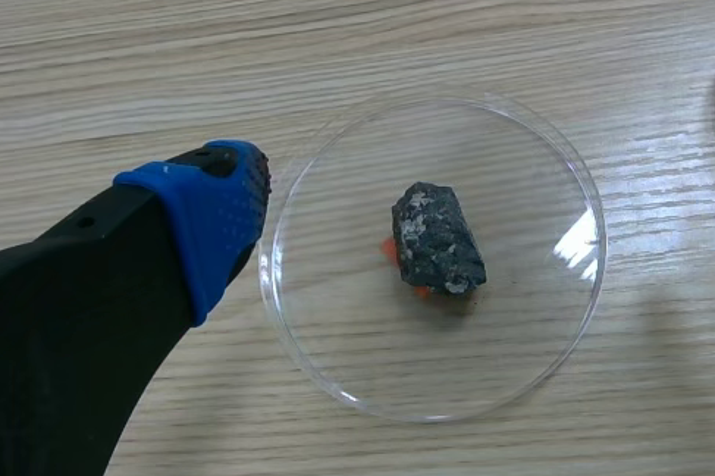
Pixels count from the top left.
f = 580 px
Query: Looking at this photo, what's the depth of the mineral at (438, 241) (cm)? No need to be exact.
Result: 14 cm
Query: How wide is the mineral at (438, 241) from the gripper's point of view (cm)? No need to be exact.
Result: 2 cm
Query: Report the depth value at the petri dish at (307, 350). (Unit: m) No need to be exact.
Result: 0.15 m
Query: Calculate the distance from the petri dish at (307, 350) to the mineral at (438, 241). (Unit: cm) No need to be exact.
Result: 5 cm
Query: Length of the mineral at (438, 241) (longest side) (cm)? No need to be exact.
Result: 3 cm
